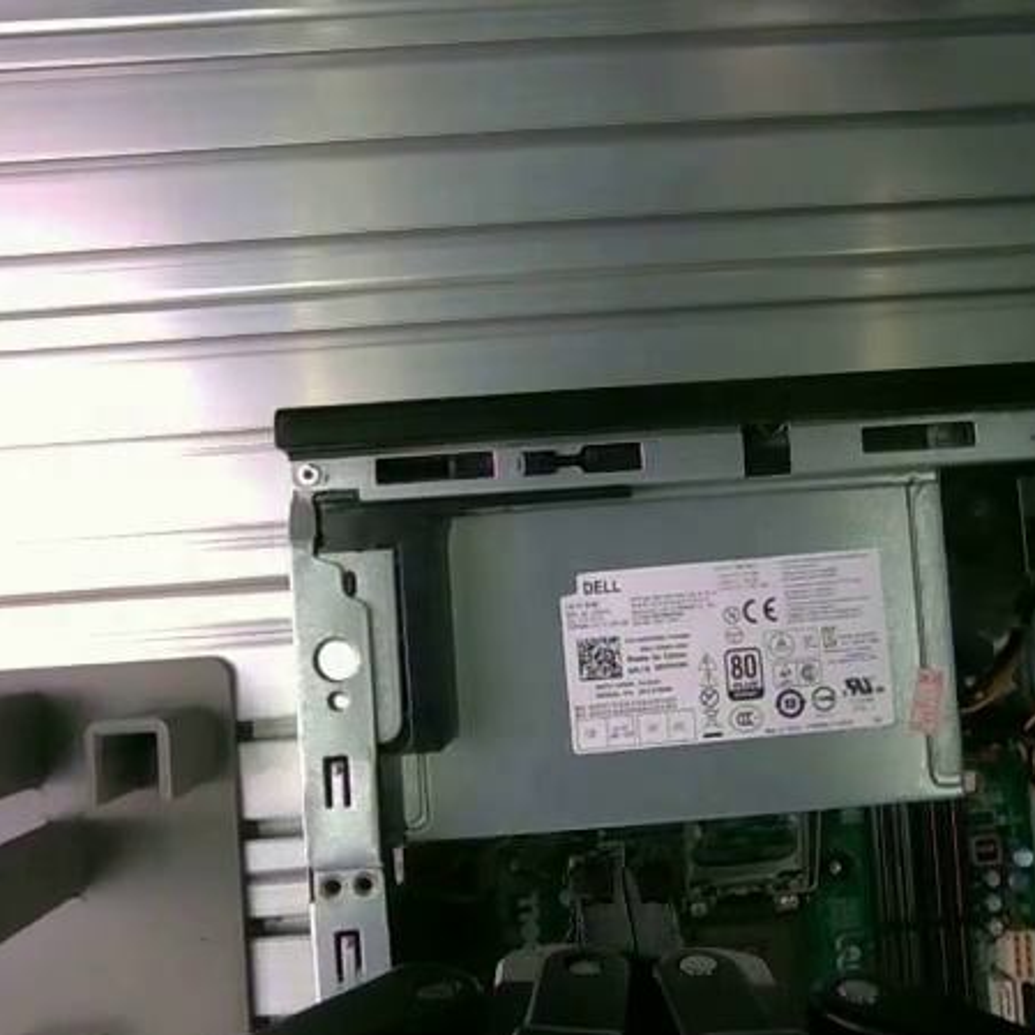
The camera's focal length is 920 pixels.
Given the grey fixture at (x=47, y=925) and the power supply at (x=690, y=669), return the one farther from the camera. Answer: Comparing the grey fixture at (x=47, y=925) with the power supply at (x=690, y=669), the object at greater depth is the grey fixture.
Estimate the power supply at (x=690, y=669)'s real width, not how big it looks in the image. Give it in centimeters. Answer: The power supply at (x=690, y=669) has a width of 7.8 cm.
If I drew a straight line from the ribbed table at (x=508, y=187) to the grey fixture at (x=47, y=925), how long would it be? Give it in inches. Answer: The real-world distance between the ribbed table at (x=508, y=187) and the grey fixture at (x=47, y=925) is approximately 13.8 in.
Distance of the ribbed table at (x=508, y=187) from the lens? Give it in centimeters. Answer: Along the camera's viewing axis, the ribbed table at (x=508, y=187) is 38.0 cm out.
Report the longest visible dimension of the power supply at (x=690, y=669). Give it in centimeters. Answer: The longest measurement of the power supply at (x=690, y=669) is around 11.8 cm.
